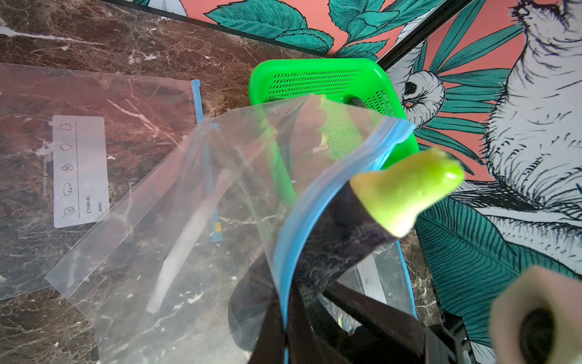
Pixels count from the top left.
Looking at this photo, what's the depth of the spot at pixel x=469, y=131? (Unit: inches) 20.1
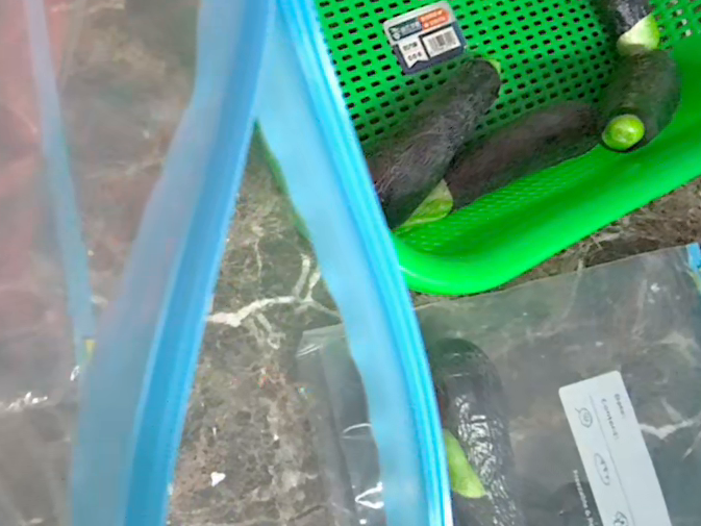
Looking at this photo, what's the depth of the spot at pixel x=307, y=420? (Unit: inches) 15.0
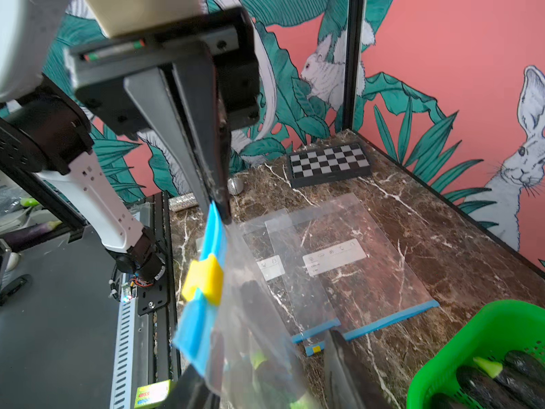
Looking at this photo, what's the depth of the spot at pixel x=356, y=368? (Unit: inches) 2.8
